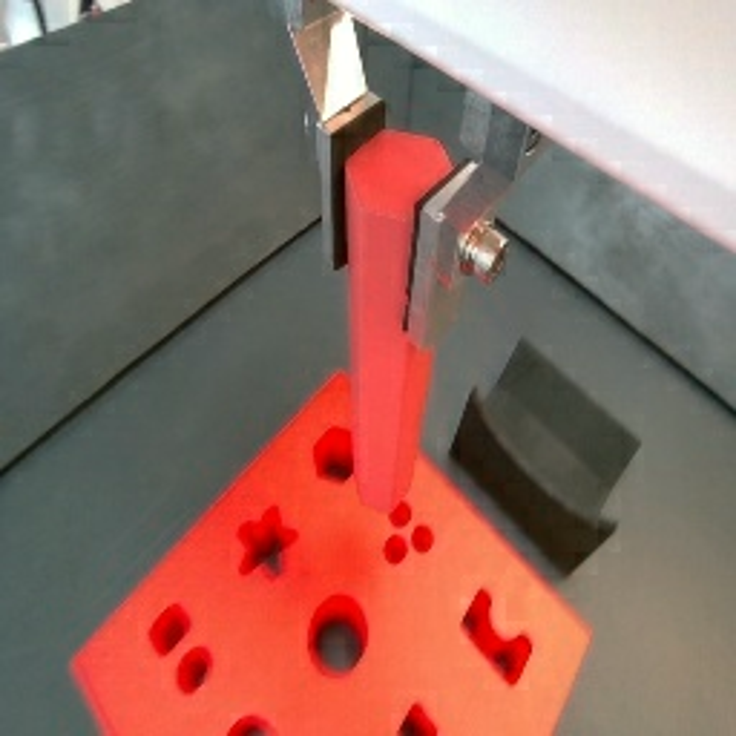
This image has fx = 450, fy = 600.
(1) Assess if the surface at column 44, row 415 is at a larger distance from the camera than the surface at column 418, row 67.
Solution: no
(2) How far away does the surface at column 303, row 274 sit from the point where this was shot in mm? Leave out the unit.
Solution: 482
(3) The surface at column 536, row 360 is how far from the camera in mm? Leave out the unit.
Solution: 409
